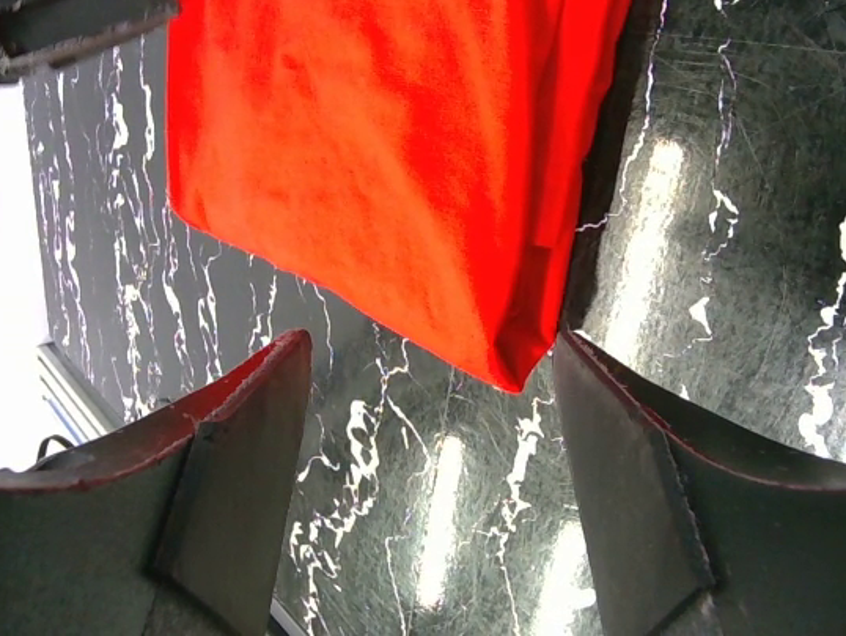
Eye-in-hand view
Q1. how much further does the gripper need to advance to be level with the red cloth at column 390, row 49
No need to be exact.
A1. Approx. 11 centimeters.

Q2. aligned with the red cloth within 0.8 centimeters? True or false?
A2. False

